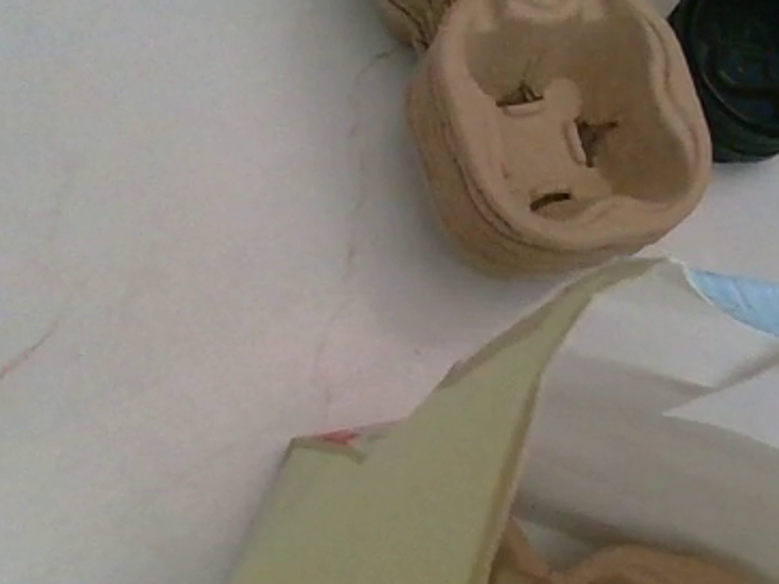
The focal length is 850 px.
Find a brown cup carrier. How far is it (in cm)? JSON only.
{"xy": [552, 101], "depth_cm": 35.9}
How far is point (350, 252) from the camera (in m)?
0.364
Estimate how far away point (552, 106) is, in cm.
35.9
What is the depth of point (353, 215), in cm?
36.7
